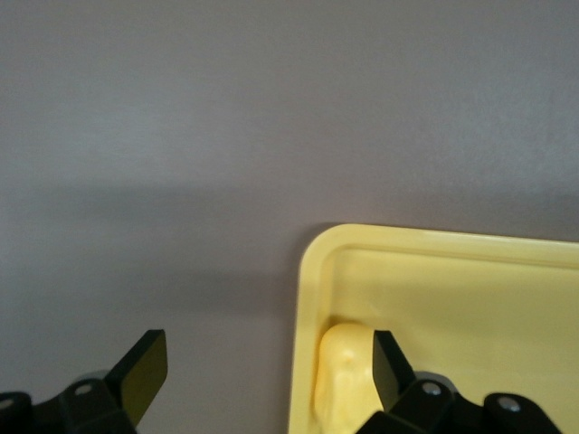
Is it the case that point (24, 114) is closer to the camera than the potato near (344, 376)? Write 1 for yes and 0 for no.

0

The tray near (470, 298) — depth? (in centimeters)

27.4 centimeters.

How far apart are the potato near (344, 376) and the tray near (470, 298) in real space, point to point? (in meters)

0.117 meters.

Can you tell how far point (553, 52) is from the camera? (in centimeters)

24.4 centimeters.

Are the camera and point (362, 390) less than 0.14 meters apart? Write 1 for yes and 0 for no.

0

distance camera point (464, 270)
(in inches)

10.7 inches.

